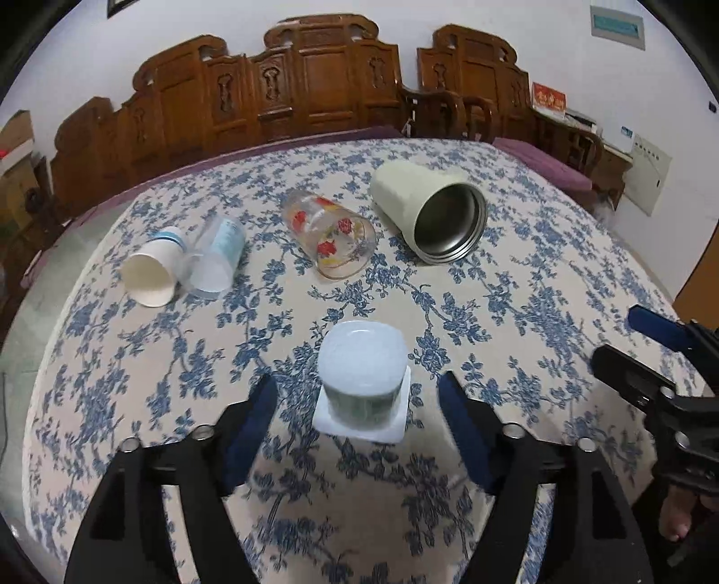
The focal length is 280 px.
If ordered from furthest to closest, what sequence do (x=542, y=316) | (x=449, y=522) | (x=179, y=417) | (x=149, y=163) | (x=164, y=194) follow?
(x=149, y=163) → (x=164, y=194) → (x=542, y=316) → (x=179, y=417) → (x=449, y=522)

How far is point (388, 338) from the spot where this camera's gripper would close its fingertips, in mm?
29

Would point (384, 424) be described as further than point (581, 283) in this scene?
No

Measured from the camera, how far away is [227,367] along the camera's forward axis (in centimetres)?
20.4

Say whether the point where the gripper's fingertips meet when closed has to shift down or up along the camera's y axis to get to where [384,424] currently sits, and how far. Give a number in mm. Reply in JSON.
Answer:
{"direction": "down", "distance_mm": 45}

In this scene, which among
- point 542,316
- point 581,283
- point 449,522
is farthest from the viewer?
point 581,283

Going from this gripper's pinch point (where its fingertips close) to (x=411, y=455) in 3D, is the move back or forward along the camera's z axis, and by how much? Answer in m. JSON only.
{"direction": "forward", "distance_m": 0.028}

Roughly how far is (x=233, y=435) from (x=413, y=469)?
12.9 centimetres

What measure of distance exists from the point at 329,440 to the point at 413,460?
5.7 centimetres

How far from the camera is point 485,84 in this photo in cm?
98.9

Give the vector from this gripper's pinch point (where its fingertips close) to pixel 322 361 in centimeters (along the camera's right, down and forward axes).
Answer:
(-1.9, -0.6, 1.0)

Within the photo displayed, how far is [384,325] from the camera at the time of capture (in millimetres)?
155

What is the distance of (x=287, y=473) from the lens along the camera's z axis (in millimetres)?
151

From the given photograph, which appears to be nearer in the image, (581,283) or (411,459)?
(411,459)

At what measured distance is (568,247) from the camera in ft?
1.01

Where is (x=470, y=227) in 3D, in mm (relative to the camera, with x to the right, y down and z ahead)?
(121, -85, 274)

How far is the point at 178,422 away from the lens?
0.553 feet

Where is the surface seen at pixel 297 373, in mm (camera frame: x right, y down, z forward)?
(-47, 51, 201)

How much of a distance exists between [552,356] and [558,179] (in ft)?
3.28

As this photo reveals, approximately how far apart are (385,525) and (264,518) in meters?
0.07

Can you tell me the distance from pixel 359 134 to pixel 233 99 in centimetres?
61.4

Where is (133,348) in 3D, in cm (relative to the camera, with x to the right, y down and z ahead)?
(-23.3, 4.5, 21.2)

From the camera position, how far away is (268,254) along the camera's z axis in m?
0.30

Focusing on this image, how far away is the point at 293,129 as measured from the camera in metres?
1.04

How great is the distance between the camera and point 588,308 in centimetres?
23.3

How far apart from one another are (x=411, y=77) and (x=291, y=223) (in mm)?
1315

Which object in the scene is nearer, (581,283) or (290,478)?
(290,478)
